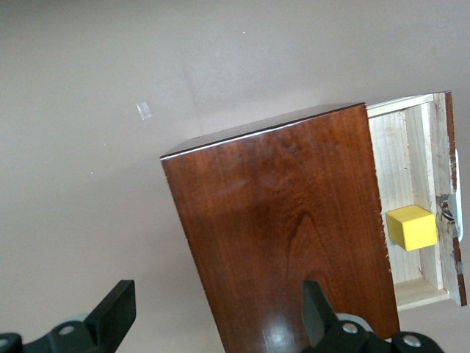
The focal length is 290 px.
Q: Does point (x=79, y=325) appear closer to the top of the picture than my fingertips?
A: Nope.
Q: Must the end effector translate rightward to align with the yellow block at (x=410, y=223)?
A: Yep.
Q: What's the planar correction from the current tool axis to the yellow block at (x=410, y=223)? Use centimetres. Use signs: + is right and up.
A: 26.7, -2.6
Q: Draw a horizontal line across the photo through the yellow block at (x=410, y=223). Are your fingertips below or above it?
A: Below.
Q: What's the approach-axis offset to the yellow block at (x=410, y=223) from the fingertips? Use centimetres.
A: 25.6
